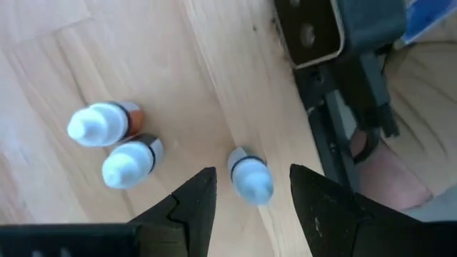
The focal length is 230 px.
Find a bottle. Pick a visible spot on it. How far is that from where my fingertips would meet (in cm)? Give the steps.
Where the fingertips would meet: at (251, 171), depth ~ 11.0 cm
Bottle: at (107, 122), depth ~ 8.7 cm
Ahead = object depth - fingertip depth = 8.7 - 11.0 = -2.3 cm
Right of the fingertips ~ -5.7 cm
Down from the fingertips ~ -2.2 cm
Distance = sqrt(ahead**2 + right**2 + down**2) = sqrt((-2.3)**2 + (-5.7)**2 + (-2.2)**2) = 6.5 cm
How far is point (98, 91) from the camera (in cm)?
12.2
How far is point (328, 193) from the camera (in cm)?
7.5
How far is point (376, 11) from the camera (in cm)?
7.7
